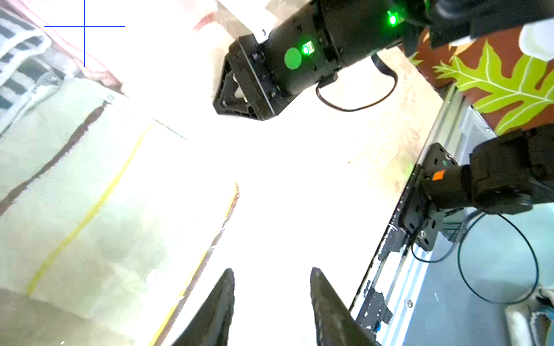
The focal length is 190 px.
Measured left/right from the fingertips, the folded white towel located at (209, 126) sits 7.9 centimeters left.
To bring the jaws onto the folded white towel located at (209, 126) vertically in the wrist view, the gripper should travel 2.6 centimeters up.
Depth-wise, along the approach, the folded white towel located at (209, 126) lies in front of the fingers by 16.9 centimeters.
